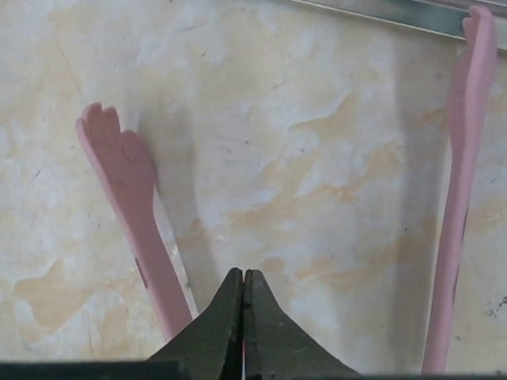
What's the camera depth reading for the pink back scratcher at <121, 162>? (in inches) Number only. 8
